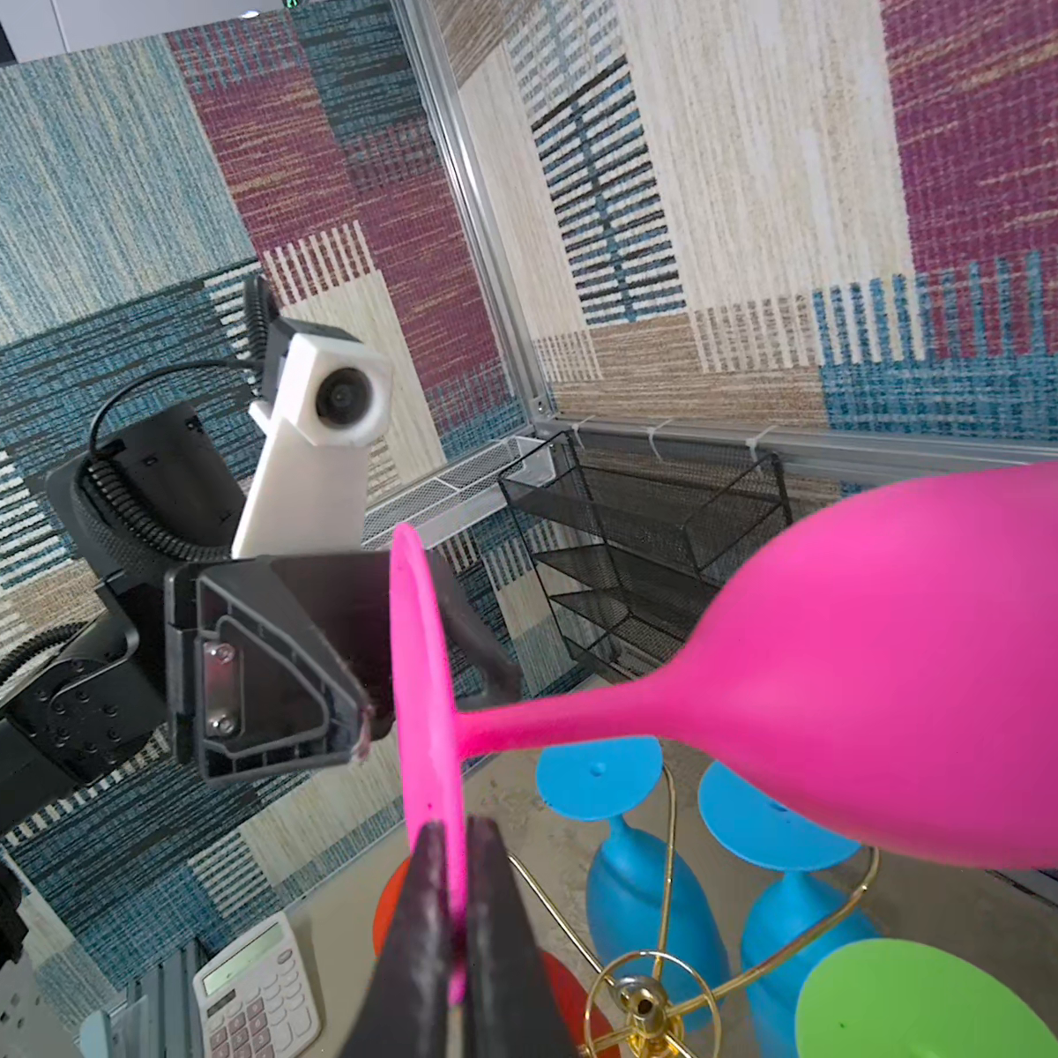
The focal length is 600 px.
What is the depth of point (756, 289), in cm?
52.2
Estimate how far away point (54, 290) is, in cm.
62.7
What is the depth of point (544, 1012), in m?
0.06
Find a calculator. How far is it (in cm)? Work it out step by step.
Location: (262, 990)
Opposite edges: (200, 1010), (309, 979)
Span in pixels = √((309 - 200)² + (1010 - 979)²) = 113 px
Physical span ≈ 13.2 cm
Depth = focal length · physical span / span in pixels = 600 · 13.2 / 113 = 70.1 cm
